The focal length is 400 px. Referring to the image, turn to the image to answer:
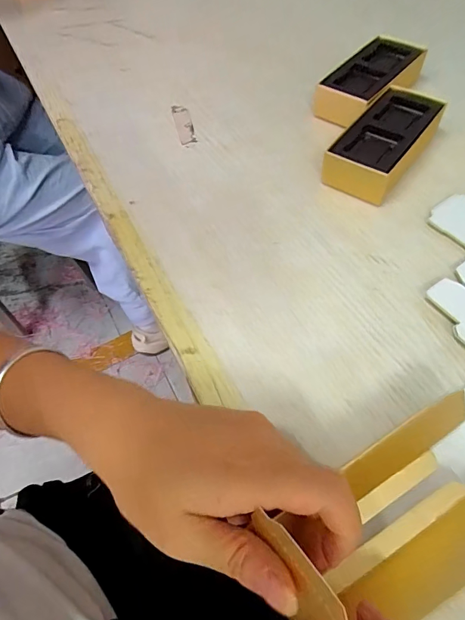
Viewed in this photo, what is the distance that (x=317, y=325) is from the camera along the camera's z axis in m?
0.27

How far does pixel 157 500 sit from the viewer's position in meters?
0.16

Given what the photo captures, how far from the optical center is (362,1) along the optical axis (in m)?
0.56

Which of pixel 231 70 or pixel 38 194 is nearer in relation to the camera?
pixel 231 70

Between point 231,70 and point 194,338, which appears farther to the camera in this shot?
point 231,70

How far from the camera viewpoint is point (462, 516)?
193 millimetres

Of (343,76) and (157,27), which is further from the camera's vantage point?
(157,27)

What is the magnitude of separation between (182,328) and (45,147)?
2.522ft

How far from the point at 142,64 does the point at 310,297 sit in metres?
0.38

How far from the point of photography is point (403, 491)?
0.691 ft

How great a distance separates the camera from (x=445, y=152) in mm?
349

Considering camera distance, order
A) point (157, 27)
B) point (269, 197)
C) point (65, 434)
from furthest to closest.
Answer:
point (157, 27)
point (269, 197)
point (65, 434)

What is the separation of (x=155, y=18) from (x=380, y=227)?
1.380ft

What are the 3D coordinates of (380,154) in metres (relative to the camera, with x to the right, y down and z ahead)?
(0.119, -0.126, 0.323)

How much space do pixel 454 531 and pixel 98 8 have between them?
0.69 m

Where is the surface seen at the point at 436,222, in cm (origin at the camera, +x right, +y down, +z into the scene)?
(15.7, -6.7, 30.7)

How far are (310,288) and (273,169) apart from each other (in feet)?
0.42

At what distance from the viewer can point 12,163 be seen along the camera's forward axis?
712 millimetres

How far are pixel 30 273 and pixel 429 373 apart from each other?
1.27 meters

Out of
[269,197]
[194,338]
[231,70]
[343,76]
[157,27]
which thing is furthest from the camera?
[157,27]

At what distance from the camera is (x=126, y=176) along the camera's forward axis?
363mm

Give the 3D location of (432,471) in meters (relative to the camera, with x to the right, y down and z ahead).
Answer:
(0.108, 0.087, 0.216)

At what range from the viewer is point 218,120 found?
40.4cm
